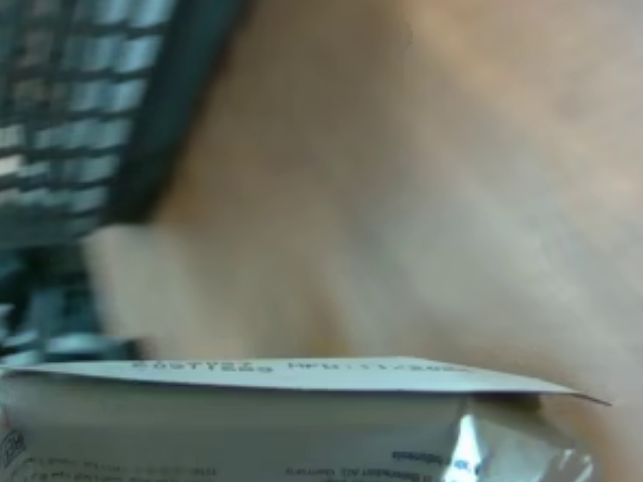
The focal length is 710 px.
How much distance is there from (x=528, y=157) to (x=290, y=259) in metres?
0.161

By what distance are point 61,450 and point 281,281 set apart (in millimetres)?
300

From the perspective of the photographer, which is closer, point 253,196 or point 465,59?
point 465,59

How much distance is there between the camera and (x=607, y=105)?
0.694 ft

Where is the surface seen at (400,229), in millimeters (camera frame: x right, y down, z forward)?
(31, -5, 290)

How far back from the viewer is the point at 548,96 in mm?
230

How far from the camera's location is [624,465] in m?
0.204

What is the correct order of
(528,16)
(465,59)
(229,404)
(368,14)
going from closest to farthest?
(229,404) → (528,16) → (465,59) → (368,14)

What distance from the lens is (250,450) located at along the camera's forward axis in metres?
0.074

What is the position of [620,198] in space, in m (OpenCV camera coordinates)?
(0.084, -0.012, 0.207)

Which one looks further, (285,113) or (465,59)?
(285,113)

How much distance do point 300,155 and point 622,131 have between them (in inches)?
7.07

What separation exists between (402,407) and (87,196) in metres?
0.475

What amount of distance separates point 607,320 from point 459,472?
0.496ft

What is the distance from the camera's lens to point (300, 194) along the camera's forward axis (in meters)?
0.358

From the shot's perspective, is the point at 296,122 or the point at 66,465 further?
the point at 296,122

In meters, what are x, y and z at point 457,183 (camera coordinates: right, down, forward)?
(0.049, -0.021, 0.263)

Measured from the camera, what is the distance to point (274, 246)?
38.2cm

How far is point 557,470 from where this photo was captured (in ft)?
0.236

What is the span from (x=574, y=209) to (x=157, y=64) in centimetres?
30.4

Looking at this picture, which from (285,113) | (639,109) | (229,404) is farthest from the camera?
(285,113)

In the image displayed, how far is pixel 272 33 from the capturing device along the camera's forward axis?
1.274 ft

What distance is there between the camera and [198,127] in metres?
0.480
